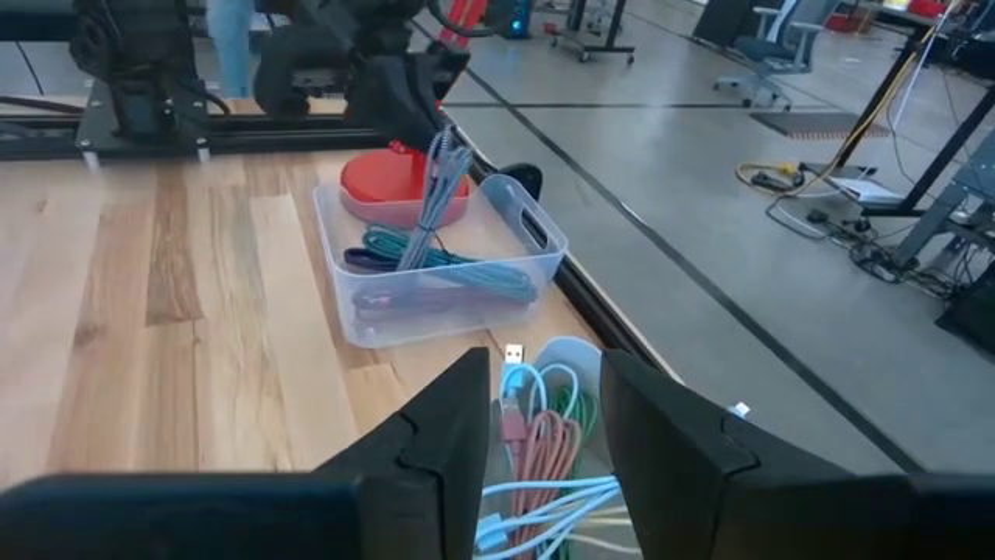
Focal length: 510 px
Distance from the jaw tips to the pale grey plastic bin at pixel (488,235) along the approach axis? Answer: 418 millimetres
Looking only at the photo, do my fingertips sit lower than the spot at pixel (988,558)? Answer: no
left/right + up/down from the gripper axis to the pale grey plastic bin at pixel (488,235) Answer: left by 22 millimetres / down by 85 millimetres
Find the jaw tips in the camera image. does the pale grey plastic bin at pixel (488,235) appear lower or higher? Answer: higher
